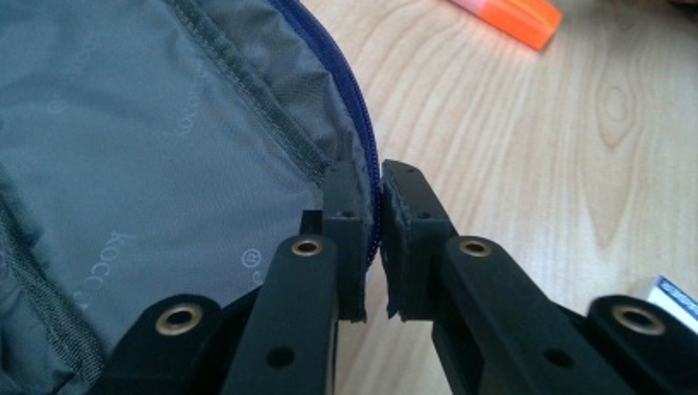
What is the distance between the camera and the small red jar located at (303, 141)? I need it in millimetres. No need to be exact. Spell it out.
small red jar not found

The spot at (9, 183) — depth? I need it in millimetres. No need to be exact. Spell it out.
one hundred eight millimetres

i need the depth for the blue zipper located at (360, 122)
I need it in millimetres. No need to be exact. Spell it out.
one hundred fourteen millimetres

Depth estimate for the spot at (182, 371), please. I need it in millimetres. No need to be exact. Spell it out.
fifty-one millimetres

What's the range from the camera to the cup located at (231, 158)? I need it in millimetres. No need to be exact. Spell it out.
not in this picture

